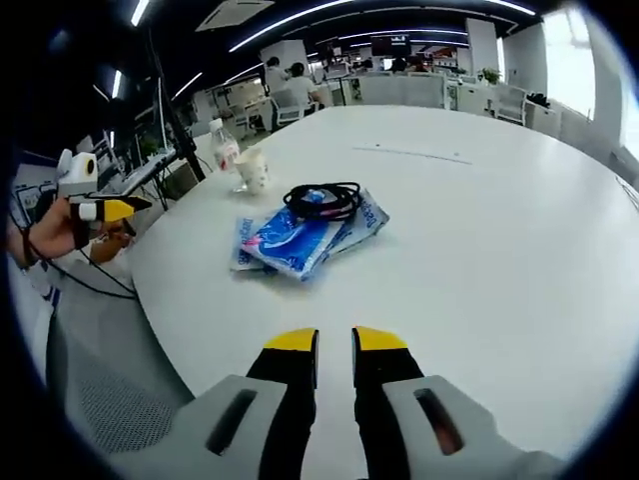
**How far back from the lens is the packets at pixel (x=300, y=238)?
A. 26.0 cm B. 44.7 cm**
A

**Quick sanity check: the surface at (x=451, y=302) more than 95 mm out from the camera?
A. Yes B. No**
A

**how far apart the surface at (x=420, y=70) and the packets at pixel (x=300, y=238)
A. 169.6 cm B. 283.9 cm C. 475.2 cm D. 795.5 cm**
B

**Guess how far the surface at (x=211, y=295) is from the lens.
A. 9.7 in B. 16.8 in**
A

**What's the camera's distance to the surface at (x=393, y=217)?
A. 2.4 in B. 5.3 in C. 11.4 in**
C

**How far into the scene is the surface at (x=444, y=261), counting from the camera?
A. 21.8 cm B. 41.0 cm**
A

